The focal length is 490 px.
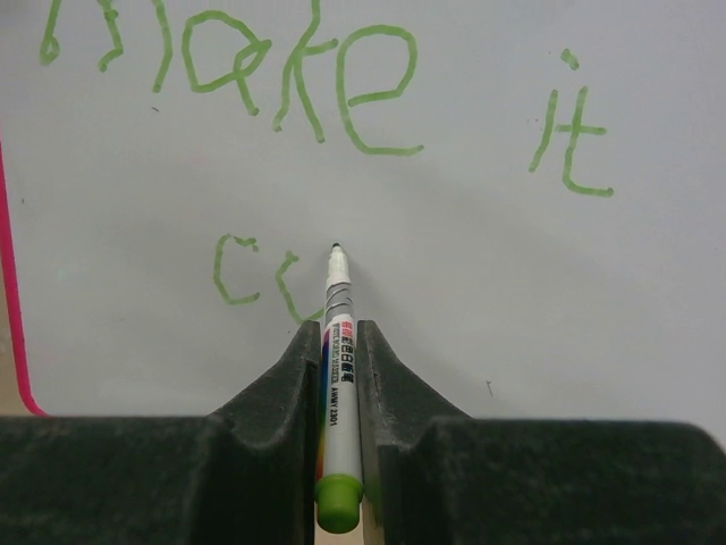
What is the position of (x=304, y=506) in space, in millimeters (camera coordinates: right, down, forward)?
(-9, 37, 77)

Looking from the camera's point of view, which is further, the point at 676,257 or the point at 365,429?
the point at 676,257

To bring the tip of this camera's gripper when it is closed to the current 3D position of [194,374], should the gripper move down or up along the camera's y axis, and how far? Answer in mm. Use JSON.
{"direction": "down", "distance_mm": 33}

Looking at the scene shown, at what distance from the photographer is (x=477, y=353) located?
240 mm

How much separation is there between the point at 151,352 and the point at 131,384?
0.076 feet

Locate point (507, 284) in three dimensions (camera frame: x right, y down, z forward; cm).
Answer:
(6.5, 0.5, 22.6)

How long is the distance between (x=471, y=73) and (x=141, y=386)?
211mm

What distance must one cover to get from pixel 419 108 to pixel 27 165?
164 mm

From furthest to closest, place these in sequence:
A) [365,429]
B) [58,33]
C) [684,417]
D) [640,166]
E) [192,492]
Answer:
[684,417], [640,166], [58,33], [365,429], [192,492]

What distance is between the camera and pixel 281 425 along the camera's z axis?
7.2 centimetres

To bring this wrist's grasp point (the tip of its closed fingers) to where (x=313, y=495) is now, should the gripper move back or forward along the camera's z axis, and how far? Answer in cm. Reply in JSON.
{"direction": "back", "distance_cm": 6.1}

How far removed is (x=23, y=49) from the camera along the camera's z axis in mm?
183

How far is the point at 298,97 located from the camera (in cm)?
19.2

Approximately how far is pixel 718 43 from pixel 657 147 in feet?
0.13

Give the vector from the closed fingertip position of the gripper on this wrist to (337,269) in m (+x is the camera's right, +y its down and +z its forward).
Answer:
(-0.003, -0.019, 0.044)

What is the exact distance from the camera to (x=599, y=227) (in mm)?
215

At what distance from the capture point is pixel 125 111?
0.19 meters

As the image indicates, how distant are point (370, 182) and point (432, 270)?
4.9cm

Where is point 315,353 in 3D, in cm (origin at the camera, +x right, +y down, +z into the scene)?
(-1.1, 1.9, 11.6)

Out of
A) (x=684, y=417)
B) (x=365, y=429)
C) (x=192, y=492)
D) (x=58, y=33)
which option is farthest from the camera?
(x=684, y=417)

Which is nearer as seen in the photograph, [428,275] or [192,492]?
[192,492]

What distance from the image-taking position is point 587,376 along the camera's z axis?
24.7 centimetres

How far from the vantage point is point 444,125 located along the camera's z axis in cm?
19.8

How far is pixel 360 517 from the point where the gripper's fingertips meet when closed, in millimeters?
66

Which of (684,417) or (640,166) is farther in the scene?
(684,417)

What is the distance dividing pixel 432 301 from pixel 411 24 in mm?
115

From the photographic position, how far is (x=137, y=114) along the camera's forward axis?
0.635 ft
